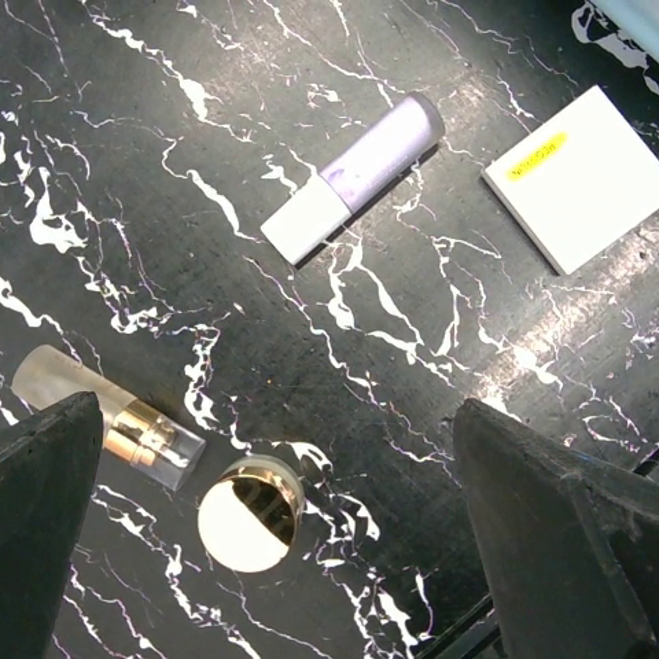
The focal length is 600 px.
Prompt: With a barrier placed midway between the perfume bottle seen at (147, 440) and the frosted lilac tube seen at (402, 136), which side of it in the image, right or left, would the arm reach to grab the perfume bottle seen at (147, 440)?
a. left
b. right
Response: a

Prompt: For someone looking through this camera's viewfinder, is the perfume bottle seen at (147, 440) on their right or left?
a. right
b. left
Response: b

